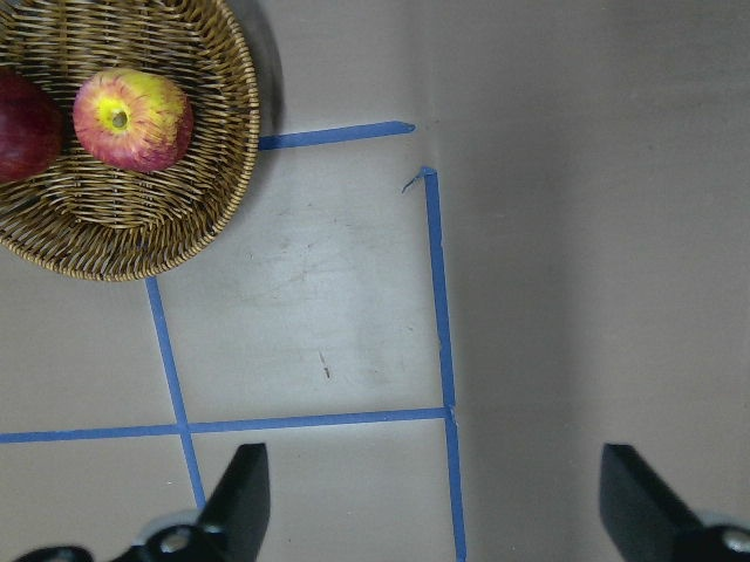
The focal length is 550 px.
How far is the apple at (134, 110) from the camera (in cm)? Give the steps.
Physical size ≈ 6.3 cm
Edge pixels: (120, 168), (144, 72)
Size in pixels = √((144 − 120)² + (168 − 72)²) = 99 px
Depth = focal length × physical size ÷ size in pixels = 550 × 6.3 ÷ 99 = 35.0 cm
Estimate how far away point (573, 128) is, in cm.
39.4
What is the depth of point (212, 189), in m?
0.413
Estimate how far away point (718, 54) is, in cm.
37.3
